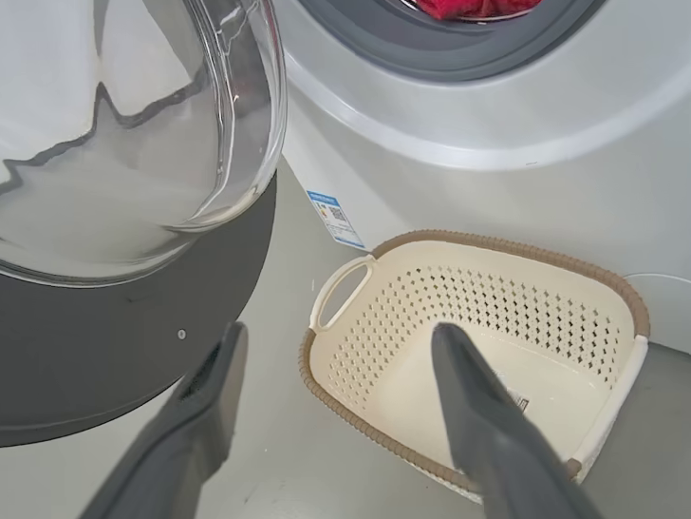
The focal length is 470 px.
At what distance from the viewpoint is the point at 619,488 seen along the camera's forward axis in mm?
401

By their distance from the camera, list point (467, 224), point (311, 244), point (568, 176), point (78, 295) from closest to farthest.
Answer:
1. point (78, 295)
2. point (568, 176)
3. point (467, 224)
4. point (311, 244)

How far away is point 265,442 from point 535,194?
429 mm

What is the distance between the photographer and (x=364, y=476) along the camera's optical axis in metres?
0.50

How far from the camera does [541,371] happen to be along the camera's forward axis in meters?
0.50

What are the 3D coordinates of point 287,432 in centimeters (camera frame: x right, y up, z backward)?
(-7.6, -22.2, -57.8)

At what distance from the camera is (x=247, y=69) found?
1.059ft

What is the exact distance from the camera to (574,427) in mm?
448

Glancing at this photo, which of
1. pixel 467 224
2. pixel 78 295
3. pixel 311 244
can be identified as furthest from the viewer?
pixel 311 244

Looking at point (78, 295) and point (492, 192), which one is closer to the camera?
point (78, 295)

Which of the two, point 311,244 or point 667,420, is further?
point 311,244

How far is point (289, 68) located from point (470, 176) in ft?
0.73

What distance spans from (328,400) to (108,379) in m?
0.20

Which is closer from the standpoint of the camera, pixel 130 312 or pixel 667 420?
pixel 130 312

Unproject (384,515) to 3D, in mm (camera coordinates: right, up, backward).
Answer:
(41, -265, -460)

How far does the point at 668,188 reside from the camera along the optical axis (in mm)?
328

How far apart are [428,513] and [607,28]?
0.43m

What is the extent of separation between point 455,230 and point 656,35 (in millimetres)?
261

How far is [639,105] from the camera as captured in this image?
31.1 cm

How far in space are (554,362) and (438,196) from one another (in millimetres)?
218

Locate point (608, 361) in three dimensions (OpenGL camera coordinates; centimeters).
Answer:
(25.0, -9.8, -44.3)

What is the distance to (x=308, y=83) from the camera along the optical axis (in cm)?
50.4

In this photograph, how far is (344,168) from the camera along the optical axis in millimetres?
568
